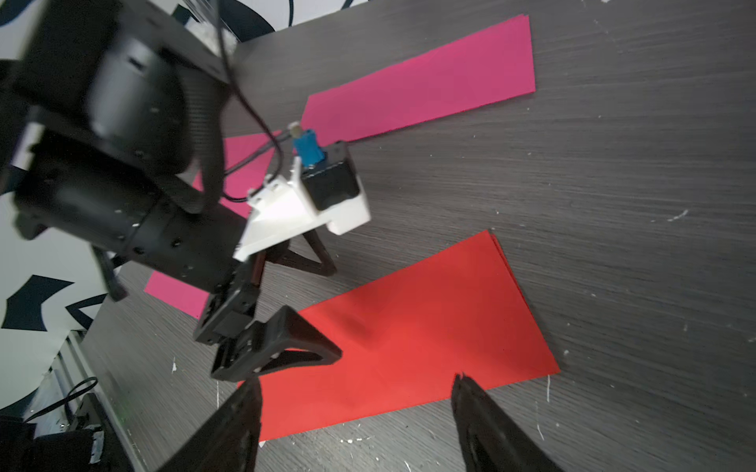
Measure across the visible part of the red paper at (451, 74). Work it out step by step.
Real size ≈ 30.2 cm
Opposite edges: (302, 115), (532, 52)
Size in the image = √((532 − 302)² + (115 − 52)²) = 238 px
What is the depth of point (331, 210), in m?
0.15
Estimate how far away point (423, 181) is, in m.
0.27
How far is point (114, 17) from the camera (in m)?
0.10
